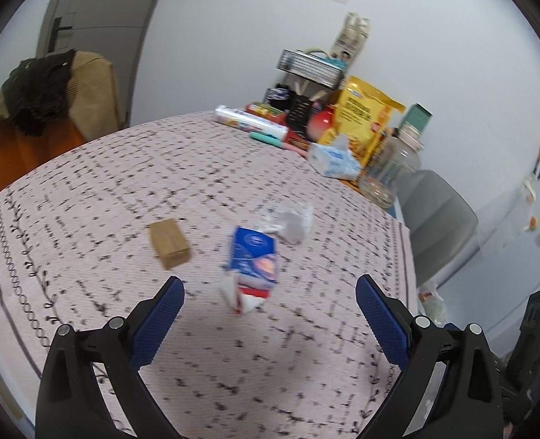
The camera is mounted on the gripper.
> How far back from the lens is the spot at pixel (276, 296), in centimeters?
The camera is separated from the spot at pixel (276, 296) by 23.7cm.
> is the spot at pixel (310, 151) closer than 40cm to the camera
No.
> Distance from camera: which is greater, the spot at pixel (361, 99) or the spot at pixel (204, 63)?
Of the pair the spot at pixel (361, 99) and the spot at pixel (204, 63), the one farther out is the spot at pixel (204, 63).
